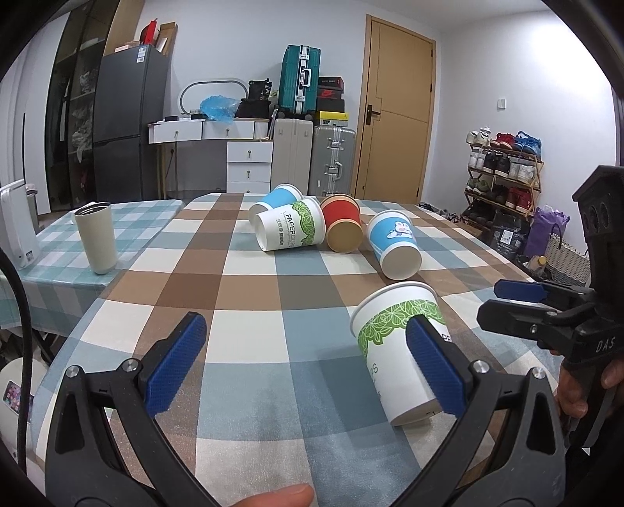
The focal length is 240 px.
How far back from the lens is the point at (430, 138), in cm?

259.2 cm

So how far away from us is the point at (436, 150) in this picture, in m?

2.610 m

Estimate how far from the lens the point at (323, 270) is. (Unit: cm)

32.8 cm

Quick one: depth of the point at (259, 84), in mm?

1565 mm

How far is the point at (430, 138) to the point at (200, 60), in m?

2.881 m

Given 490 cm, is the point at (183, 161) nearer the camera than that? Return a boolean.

true

